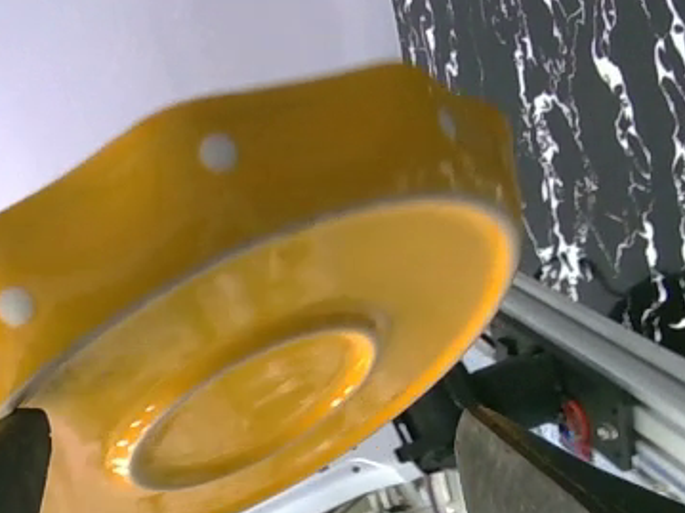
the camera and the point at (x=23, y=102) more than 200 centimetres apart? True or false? false
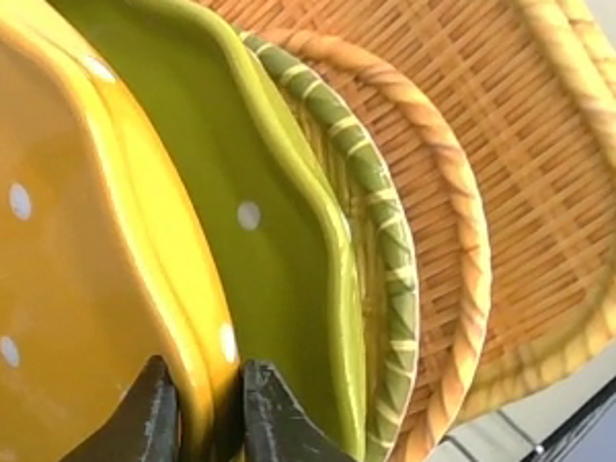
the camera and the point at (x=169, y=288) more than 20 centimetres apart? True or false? false
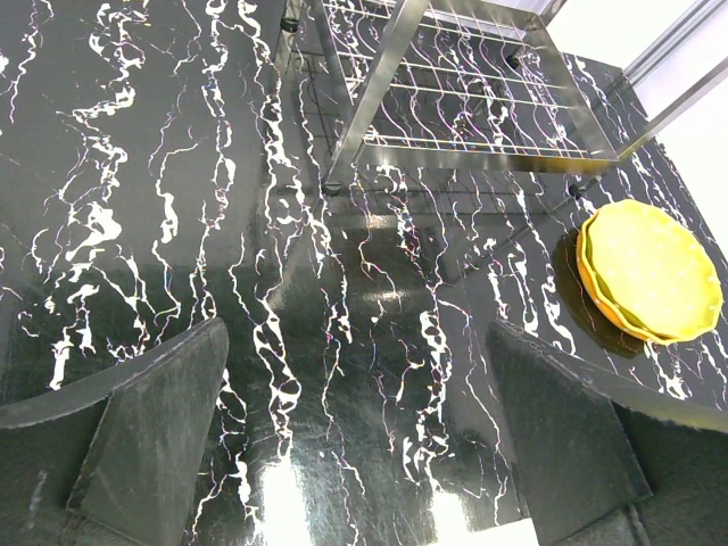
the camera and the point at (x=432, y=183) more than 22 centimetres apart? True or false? true
